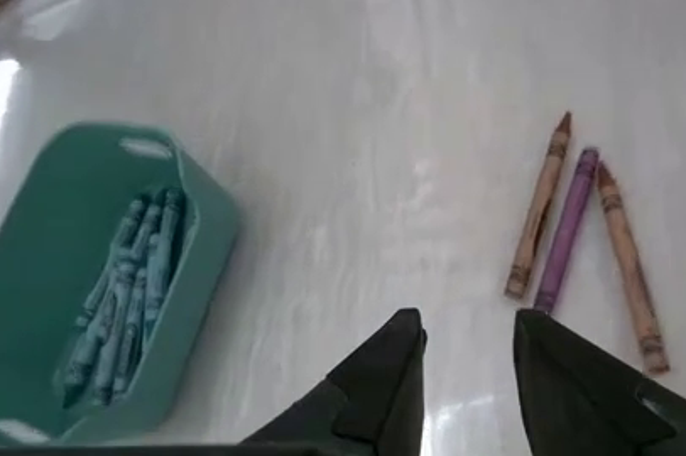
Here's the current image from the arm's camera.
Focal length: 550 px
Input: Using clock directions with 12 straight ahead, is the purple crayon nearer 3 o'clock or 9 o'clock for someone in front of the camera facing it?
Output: 9 o'clock
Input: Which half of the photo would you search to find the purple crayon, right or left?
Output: right
